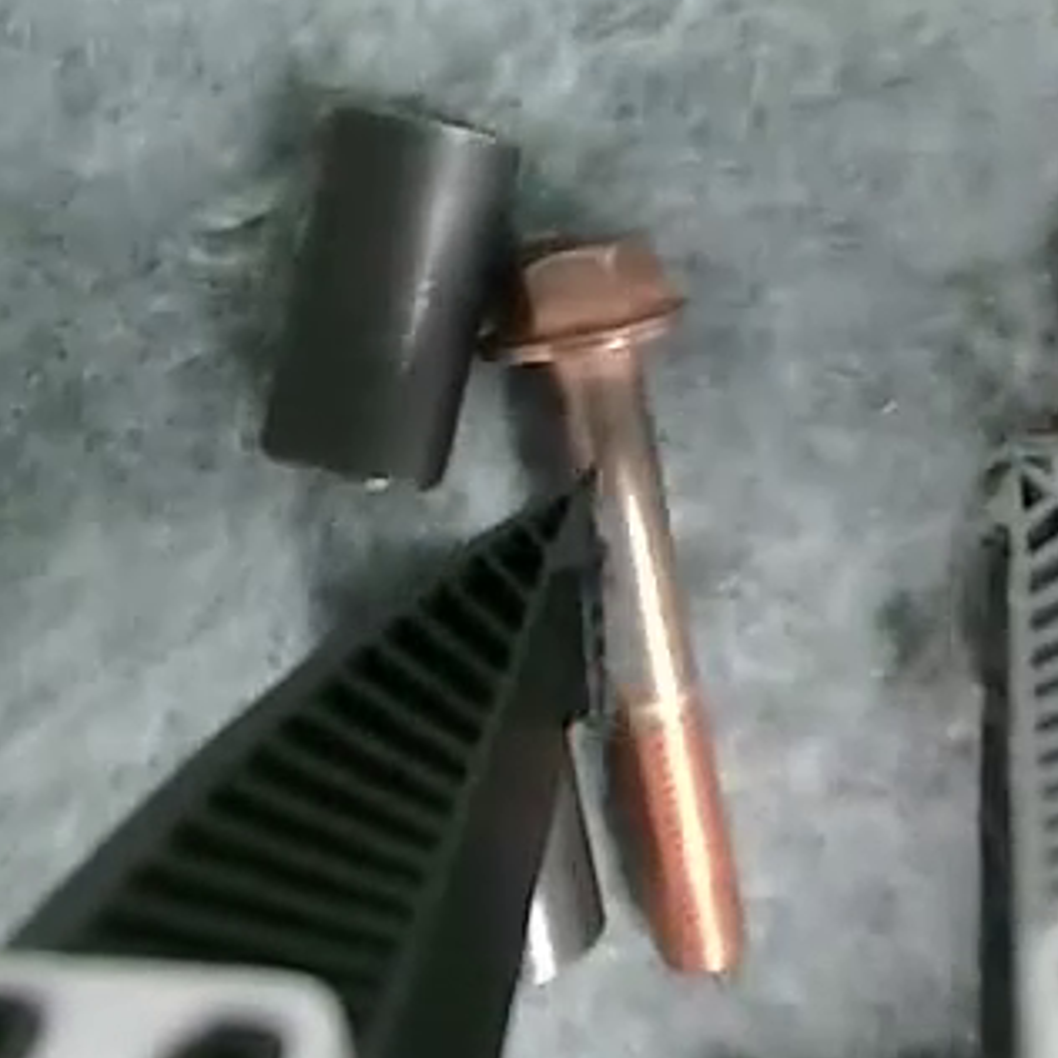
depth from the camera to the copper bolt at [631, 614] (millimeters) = 145
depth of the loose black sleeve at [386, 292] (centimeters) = 13.6
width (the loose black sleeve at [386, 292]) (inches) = 0.8
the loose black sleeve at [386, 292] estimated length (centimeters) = 3.3
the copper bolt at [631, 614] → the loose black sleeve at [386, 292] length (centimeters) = 3.9
